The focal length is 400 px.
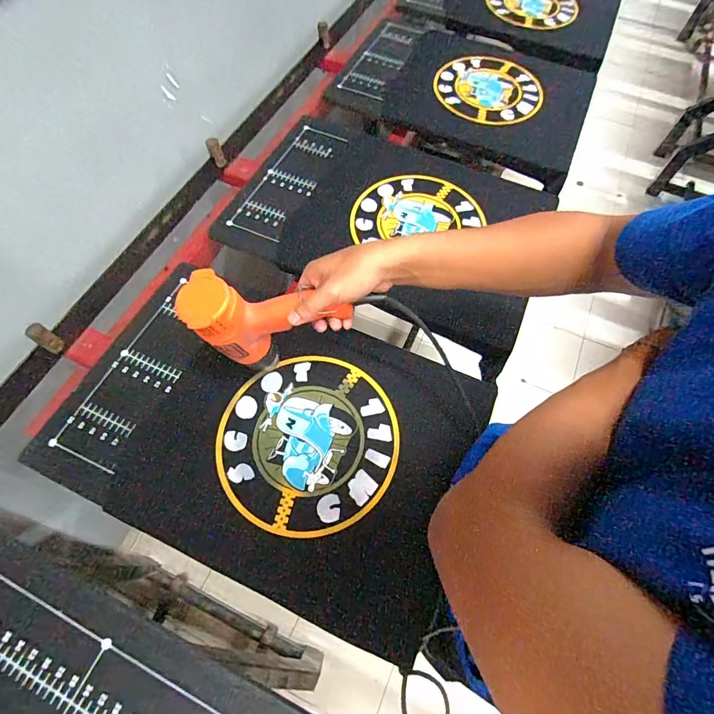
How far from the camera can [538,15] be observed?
3.969 feet

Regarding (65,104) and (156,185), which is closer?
(65,104)

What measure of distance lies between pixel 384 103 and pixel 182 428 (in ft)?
2.964

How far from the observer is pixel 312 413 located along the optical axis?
617 mm

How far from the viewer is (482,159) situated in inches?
39.09

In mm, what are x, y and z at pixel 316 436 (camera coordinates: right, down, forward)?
(-61, 119, 603)

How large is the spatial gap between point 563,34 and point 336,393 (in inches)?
51.60

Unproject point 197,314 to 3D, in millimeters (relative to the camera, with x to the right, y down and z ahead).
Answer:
(-166, -44, 418)

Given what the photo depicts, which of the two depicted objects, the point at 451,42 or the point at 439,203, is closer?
the point at 439,203

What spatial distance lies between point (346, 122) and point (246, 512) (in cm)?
91.8

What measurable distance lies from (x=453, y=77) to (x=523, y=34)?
14.51 inches

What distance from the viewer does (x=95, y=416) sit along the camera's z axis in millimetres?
606

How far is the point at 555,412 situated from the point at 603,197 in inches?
100.33

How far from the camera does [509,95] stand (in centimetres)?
101.8

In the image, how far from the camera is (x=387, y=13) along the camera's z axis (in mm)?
1227

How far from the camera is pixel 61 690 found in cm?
45.8

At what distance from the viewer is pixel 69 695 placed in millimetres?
455

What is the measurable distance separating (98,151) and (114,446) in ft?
1.998

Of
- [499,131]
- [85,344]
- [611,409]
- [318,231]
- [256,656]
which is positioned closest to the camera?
[611,409]

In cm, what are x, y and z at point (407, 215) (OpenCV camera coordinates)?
(10.3, -28.6, 81.6)

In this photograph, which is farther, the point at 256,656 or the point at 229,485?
the point at 256,656

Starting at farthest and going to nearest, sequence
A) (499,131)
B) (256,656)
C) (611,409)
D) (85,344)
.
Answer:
1. (499,131)
2. (256,656)
3. (85,344)
4. (611,409)

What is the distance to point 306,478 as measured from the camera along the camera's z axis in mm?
575
